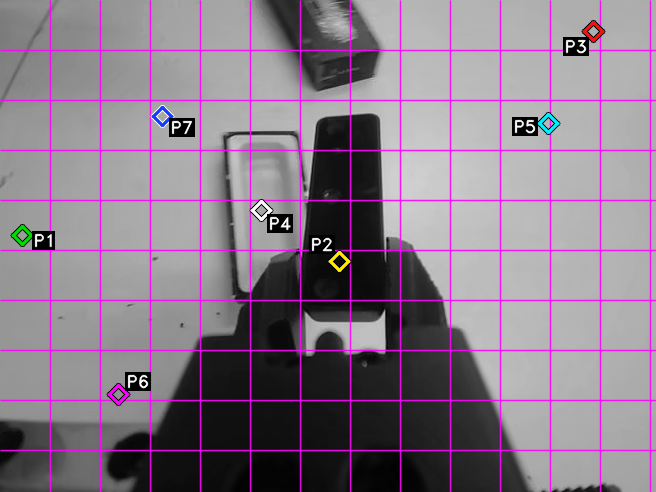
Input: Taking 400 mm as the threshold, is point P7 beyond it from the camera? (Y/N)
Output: N
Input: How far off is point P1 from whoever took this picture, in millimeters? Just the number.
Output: 175
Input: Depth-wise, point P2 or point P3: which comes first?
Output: point P2
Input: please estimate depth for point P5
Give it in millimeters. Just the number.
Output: 274
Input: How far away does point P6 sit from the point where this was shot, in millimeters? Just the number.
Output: 164
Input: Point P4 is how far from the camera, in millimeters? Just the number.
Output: 202
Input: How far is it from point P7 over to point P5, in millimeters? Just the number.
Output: 321
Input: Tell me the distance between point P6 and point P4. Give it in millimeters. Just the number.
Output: 132
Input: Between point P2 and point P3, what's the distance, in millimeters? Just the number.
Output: 450
